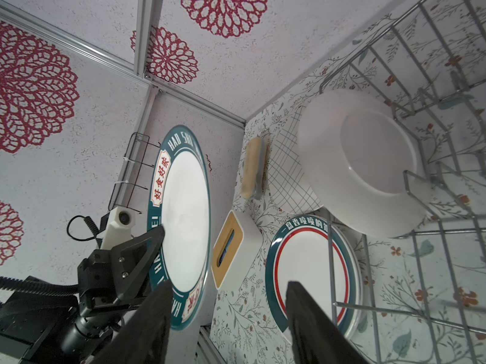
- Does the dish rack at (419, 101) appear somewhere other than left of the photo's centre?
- yes
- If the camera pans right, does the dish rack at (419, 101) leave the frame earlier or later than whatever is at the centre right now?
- later
